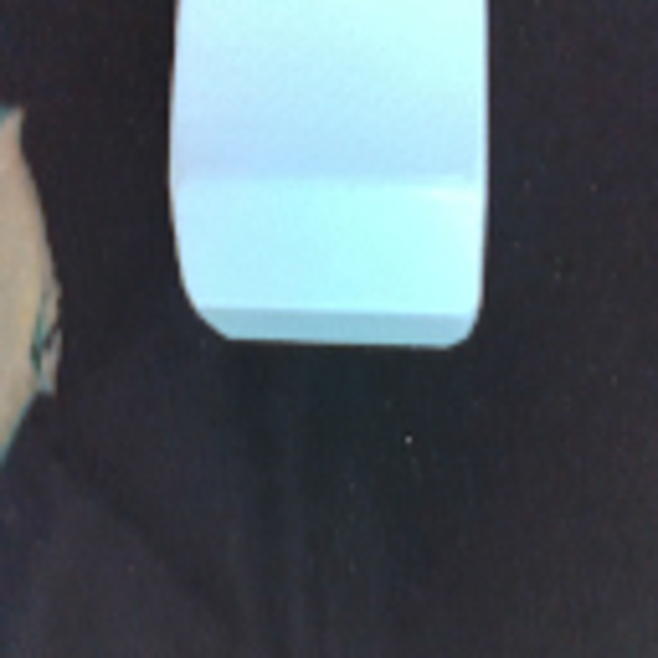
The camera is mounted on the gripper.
The real-world distance between the surface at column 583, row 604 and the surface at column 526, row 321 is approximately 10.9 centimetres.
The surface at column 583, row 604 appears at a camera distance of 24.6 centimetres.
The camera is separated from the surface at column 640, row 485 by 22.0 centimetres.
Along the optical axis, the surface at column 526, row 321 lies beyond the surface at column 629, row 84 by 2.9 centimetres.
In the real scene, the surface at column 640, row 485 and the surface at column 634, row 418 are separated by 2.5 centimetres, point to point.
Seen from the camera, the surface at column 557, row 485 lies at a depth of 21.7 centimetres.
The camera sees the surface at column 634, row 418 at a depth of 20.6 centimetres.
